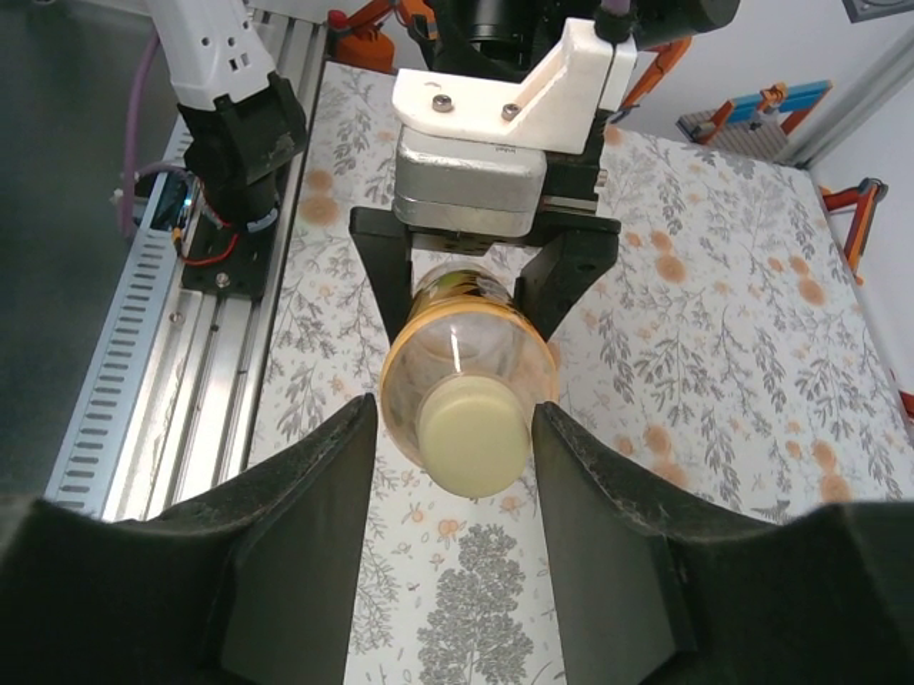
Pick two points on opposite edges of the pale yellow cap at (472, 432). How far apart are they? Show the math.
Real size ≈ 3.3 cm
Edges: (464, 374), (482, 497)
Apparent size = sqrt((482 - 464)^2 + (497 - 374)^2) = 124 px
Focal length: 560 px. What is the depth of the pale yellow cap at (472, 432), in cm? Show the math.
Distance = focal length * real size / apparent size = 560 * 3.3 / 124 = 14.9 cm
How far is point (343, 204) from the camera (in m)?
0.586
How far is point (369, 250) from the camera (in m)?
0.228
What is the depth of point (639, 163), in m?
0.742
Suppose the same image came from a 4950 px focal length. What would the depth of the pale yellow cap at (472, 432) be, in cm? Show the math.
Distance = focal length * real size / apparent size = 4950 * 3.3 / 124 = 131.7 cm
